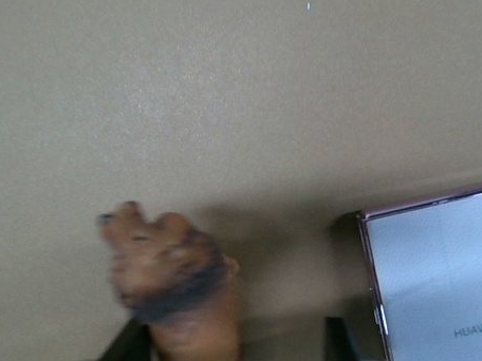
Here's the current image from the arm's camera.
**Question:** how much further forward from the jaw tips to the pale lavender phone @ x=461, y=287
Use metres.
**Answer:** About 0.007 m along the axis.

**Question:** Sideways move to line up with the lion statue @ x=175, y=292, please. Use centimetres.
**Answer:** Around 1.6 cm to the left.

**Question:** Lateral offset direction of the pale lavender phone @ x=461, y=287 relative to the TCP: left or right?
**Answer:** Should be right.

